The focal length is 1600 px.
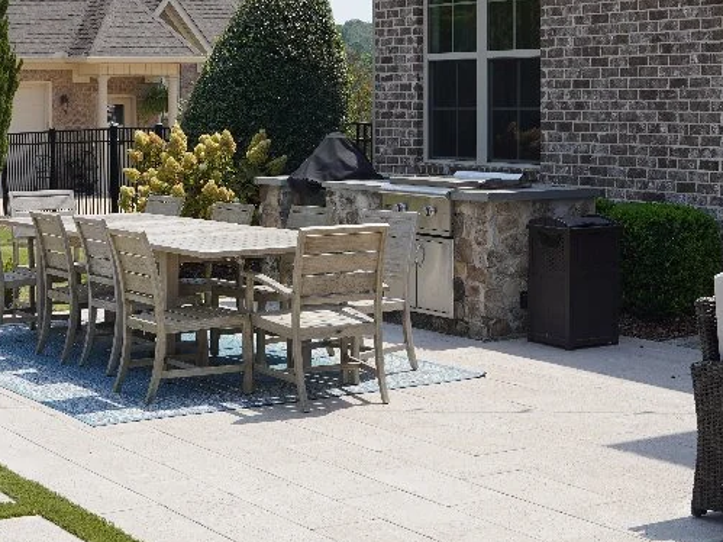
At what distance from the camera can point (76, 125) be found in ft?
104

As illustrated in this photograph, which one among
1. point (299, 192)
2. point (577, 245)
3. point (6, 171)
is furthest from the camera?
point (6, 171)

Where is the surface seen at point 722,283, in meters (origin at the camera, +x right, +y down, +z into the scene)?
(1.50, 0.05, 6.82)

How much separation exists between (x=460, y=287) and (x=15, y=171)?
16102mm

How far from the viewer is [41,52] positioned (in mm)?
30119

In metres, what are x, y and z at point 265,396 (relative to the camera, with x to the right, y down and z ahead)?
(-0.58, 0.76, 9.64)

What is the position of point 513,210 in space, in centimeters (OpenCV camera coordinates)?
(109, -43, 1161)

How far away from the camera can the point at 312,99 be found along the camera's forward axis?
58.1 feet

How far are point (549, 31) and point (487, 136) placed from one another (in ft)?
4.12

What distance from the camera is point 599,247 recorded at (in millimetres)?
11363

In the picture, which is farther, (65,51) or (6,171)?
(65,51)

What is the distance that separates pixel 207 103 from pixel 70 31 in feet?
45.7

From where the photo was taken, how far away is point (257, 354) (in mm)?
10340

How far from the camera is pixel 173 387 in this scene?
9.96 metres

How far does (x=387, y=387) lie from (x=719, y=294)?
3.25m

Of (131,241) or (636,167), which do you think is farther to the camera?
(636,167)

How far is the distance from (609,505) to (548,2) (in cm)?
732

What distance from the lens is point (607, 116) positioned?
1316cm

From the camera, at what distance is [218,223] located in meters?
11.7

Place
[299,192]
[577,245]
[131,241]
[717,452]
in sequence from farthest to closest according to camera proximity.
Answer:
[299,192]
[577,245]
[131,241]
[717,452]

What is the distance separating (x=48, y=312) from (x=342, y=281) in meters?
2.92

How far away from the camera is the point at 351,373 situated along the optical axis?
9976mm

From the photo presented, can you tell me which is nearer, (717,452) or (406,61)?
(717,452)
